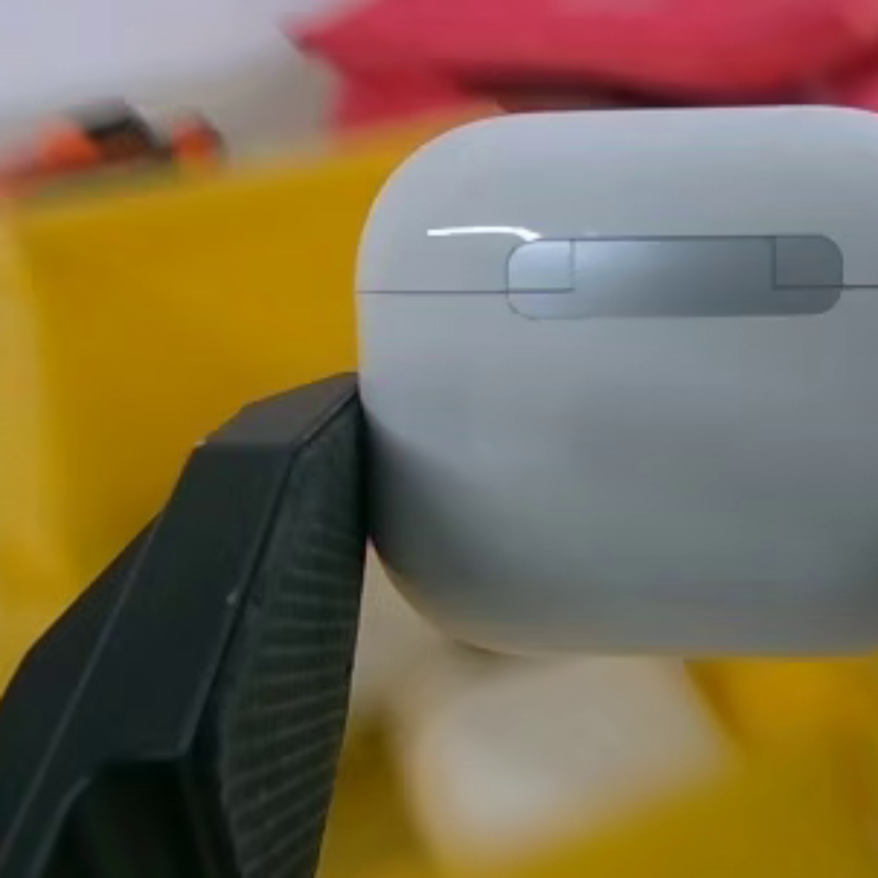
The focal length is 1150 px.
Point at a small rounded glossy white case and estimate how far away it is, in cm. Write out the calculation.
Position in the image: (678, 382)
Opposite edges: (678, 111), (678, 655)
Size in the image = 655 - 111 = 544 px
Real size ~ 4.4 cm
Distance from the camera = focal length * real size / size in the image = 1150 * 4.4 / 544 = 9.3 cm
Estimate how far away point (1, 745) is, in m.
0.06
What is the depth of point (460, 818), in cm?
18.1
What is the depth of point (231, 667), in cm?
6.2
